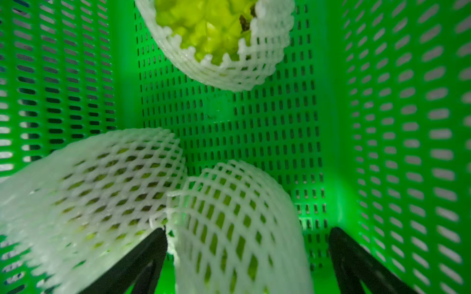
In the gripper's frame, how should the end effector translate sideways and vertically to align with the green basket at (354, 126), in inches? right: 3.1in and up: 1.8in
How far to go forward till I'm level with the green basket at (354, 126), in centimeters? 5.0cm
